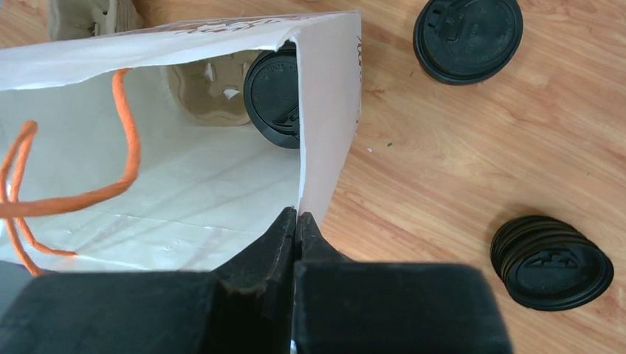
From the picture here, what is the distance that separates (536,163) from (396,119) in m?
0.166

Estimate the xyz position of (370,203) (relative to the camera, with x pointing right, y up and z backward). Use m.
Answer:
(0.079, -0.036, -0.408)

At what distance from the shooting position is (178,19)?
1.435 feet

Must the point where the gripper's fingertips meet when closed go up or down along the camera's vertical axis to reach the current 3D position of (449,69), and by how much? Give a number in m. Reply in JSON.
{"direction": "up", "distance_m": 0.111}

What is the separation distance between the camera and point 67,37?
0.407 metres

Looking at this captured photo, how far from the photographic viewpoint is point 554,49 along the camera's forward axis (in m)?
0.344

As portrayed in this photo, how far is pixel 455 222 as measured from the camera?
0.388 metres

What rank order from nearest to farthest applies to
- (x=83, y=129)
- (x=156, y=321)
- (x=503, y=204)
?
(x=156, y=321) < (x=83, y=129) < (x=503, y=204)

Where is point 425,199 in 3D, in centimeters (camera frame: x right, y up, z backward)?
(14.4, -3.0, -39.2)

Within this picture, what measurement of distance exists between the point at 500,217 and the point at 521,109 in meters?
0.128

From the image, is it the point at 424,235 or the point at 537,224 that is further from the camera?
the point at 424,235

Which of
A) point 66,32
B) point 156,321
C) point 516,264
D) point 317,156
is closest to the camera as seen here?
point 156,321

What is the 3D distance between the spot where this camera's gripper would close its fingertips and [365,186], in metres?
0.269

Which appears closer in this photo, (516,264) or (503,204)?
(516,264)

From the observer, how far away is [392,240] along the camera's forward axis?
40.7cm

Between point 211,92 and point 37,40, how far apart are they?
13.35 inches

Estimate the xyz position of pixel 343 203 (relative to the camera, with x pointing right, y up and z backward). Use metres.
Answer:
(0.044, -0.037, -0.415)

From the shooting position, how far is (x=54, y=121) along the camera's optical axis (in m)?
0.211

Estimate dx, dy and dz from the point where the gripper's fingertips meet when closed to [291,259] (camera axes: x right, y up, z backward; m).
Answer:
(0.001, -0.007, 0.056)

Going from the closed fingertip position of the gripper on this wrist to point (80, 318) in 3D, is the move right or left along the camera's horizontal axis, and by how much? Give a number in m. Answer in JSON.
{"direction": "left", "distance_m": 0.017}

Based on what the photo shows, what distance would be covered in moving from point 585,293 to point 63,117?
49.0cm

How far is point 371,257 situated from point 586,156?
0.269 metres

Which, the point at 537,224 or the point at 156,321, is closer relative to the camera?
the point at 156,321

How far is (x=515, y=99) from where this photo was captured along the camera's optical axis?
35.8 centimetres

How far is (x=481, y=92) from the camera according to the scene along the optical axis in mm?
365

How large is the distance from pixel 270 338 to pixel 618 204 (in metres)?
0.449

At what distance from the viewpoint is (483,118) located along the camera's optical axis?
14.46 inches
